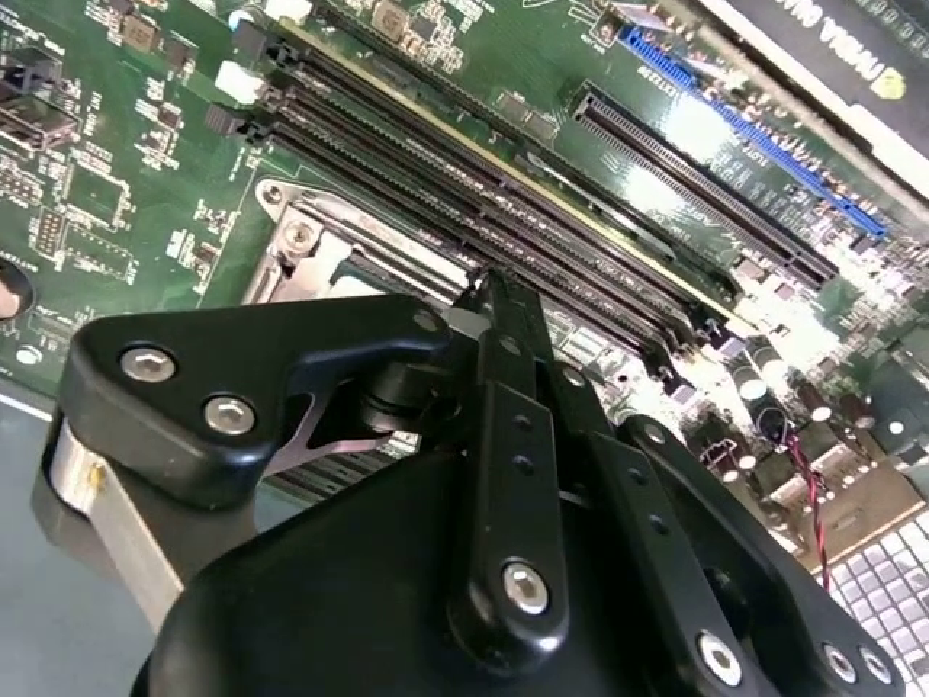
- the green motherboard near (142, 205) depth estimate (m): 0.171
